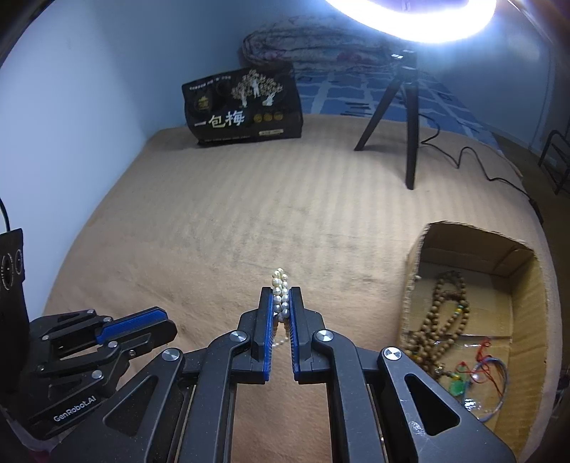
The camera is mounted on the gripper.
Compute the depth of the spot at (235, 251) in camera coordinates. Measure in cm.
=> Its depth is about 25.9 centimeters.
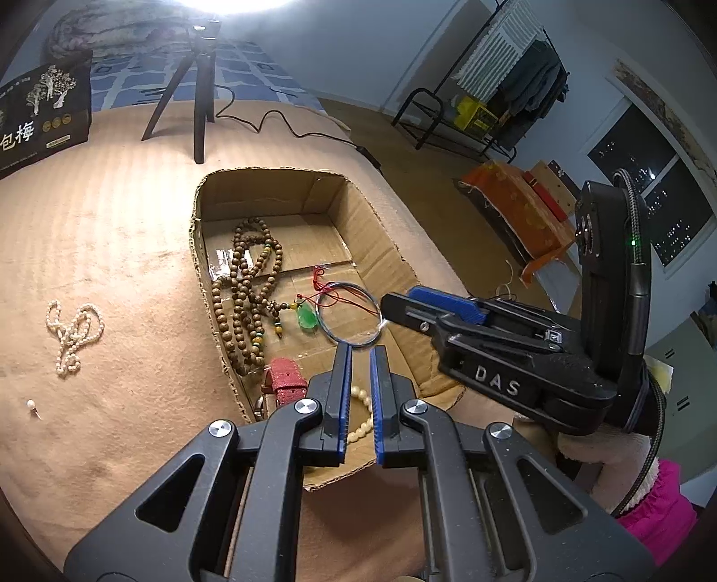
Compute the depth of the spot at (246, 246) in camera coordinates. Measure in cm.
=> Its depth is about 24.9 centimeters.
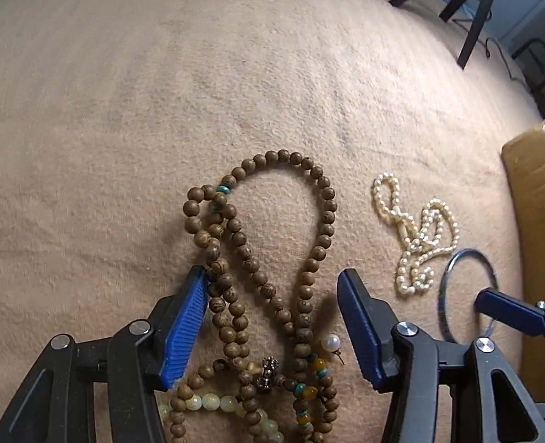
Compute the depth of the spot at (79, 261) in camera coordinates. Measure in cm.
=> Its depth is about 10.1 centimeters.
